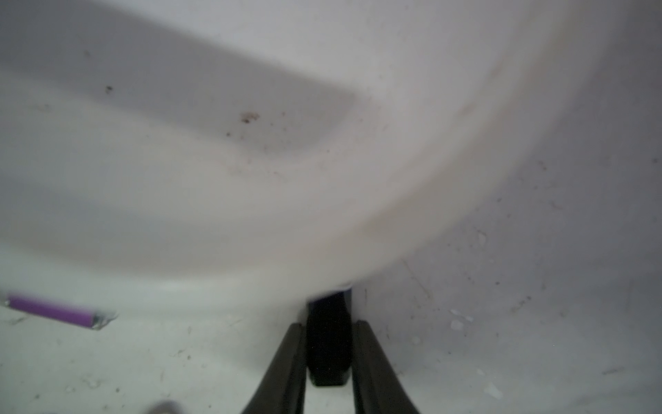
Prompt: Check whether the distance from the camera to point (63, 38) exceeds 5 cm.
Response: yes

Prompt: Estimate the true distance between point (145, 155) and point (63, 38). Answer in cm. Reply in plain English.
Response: Best guess: 4.1 cm.

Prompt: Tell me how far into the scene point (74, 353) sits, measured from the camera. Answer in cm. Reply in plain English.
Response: Somewhere near 9.6 cm.

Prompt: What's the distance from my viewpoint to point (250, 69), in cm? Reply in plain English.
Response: About 7.8 cm.

